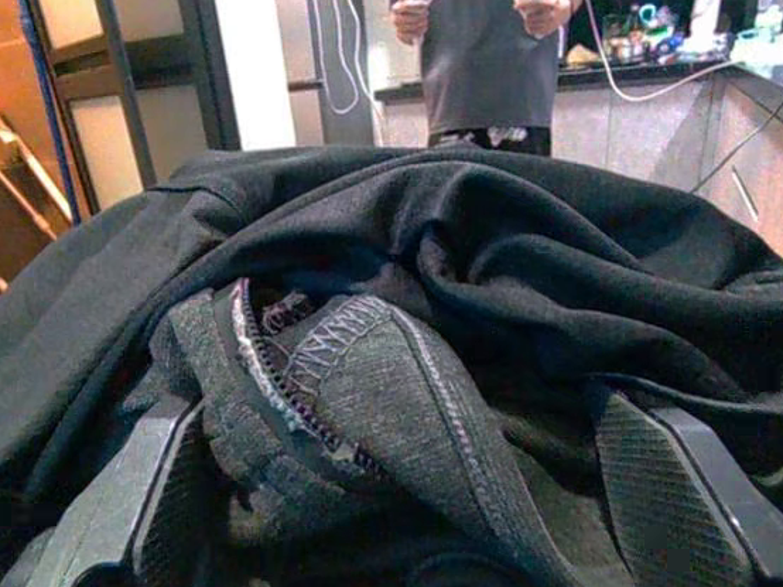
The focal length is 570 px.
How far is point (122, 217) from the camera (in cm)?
14.4
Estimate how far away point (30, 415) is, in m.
0.10
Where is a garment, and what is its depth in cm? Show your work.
Position in the image: (468, 61)
Opposite edges: (421, 58), (556, 58)
Size in pixels = 556 - 421 = 135 px
Physical size ~ 28.9 cm
Depth = focal length * physical size / size in pixels = 570 * 28.9 / 135 = 122.0 cm
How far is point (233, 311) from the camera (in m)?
0.09
